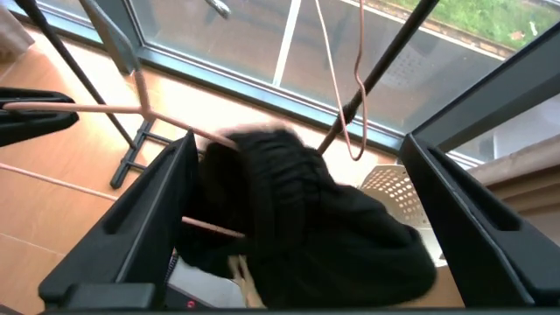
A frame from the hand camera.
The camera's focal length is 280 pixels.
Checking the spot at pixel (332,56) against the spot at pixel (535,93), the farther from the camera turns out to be the spot at pixel (332,56).
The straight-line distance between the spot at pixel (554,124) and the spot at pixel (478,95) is 282 millimetres.
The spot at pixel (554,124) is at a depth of 1001 millimetres.
